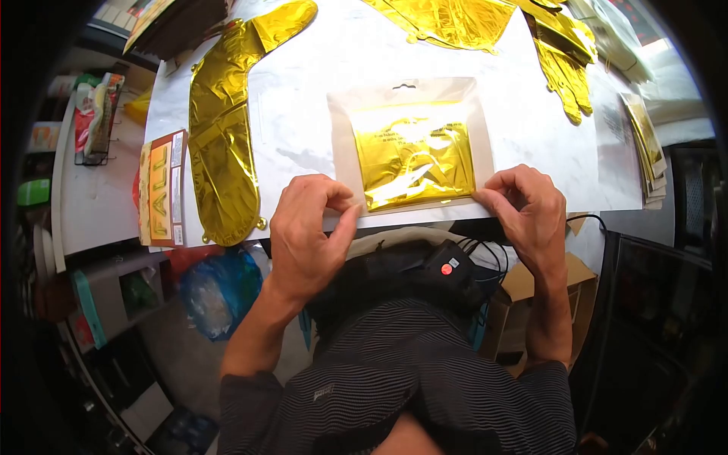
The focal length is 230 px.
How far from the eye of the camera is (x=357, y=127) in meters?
0.25

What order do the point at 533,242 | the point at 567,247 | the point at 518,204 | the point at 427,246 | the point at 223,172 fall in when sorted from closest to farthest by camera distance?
1. the point at 533,242
2. the point at 518,204
3. the point at 223,172
4. the point at 427,246
5. the point at 567,247

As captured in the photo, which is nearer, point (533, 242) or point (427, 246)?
point (533, 242)

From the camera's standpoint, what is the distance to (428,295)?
0.42m

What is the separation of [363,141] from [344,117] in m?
0.04

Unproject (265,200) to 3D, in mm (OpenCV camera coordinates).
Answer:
(-137, -53, 276)

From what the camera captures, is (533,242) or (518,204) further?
(518,204)

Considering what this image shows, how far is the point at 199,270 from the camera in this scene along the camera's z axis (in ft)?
2.42

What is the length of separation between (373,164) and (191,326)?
3.362 ft

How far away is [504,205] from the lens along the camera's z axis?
0.740 feet

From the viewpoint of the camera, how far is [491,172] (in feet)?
0.82

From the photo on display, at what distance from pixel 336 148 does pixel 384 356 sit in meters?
0.27

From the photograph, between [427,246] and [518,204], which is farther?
[427,246]

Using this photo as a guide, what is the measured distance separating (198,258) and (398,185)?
0.84m

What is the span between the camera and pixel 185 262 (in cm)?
69.9

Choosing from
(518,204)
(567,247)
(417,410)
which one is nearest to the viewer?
(417,410)

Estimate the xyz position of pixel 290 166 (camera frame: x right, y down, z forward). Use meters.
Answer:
(-0.101, -0.093, 0.267)

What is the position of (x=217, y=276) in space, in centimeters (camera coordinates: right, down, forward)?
(-59.7, 13.6, 75.3)

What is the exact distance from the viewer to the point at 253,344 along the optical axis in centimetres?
24.8

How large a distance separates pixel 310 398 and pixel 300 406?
1.7 cm

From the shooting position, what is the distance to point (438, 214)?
0.875 ft

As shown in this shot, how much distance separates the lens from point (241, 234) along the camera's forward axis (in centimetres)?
28.1

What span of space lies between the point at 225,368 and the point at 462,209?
0.41 meters
